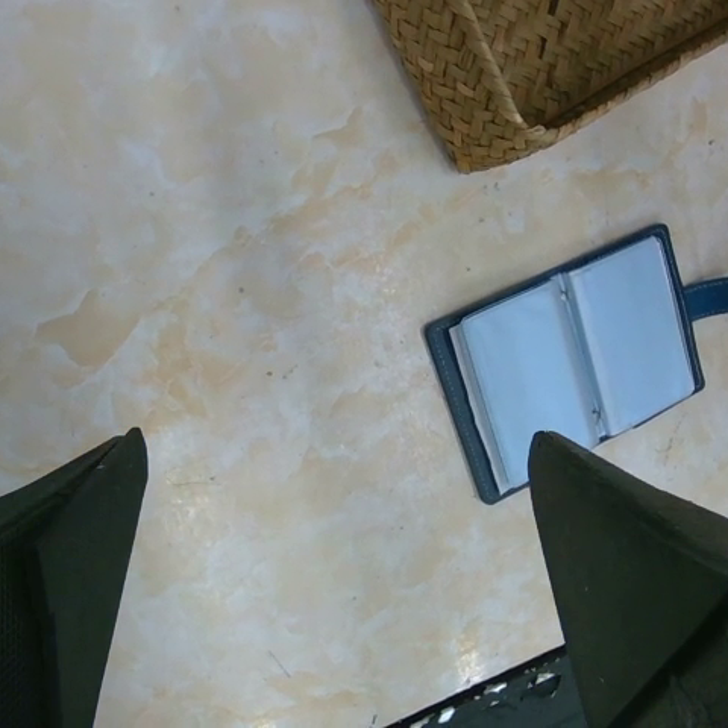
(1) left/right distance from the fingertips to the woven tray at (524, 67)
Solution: Best guess: 9.6 centimeters right.
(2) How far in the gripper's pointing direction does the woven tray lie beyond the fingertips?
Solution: Close to 25.0 centimeters.
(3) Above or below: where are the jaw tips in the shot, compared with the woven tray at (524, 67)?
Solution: The jaw tips appear below the woven tray at (524, 67) in the shot.
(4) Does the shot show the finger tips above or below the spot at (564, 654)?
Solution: The finger tips appear above the spot at (564, 654) in the shot.
